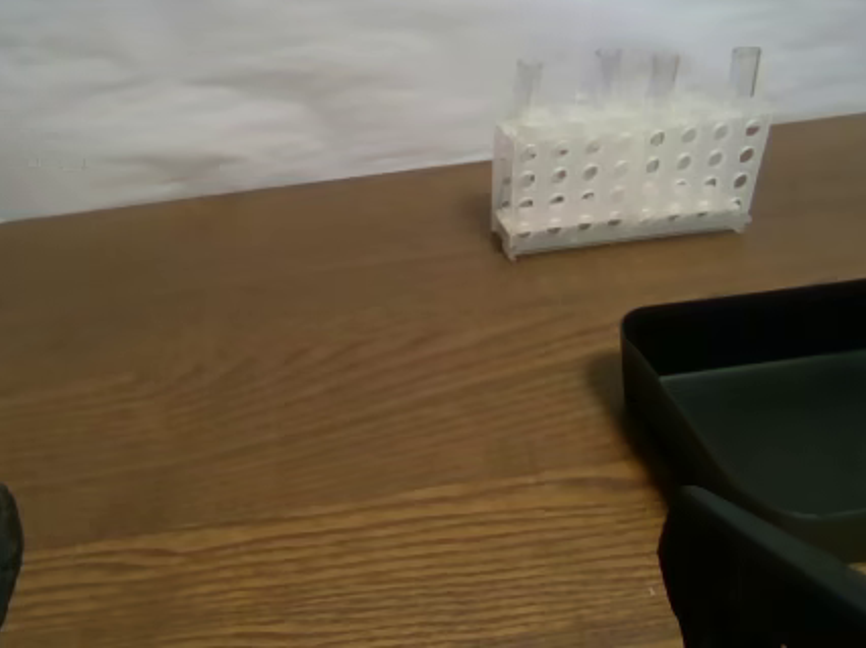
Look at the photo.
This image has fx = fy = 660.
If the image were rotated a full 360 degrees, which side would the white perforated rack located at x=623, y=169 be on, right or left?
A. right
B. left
A.
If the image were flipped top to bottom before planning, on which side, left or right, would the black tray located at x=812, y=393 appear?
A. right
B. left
A.
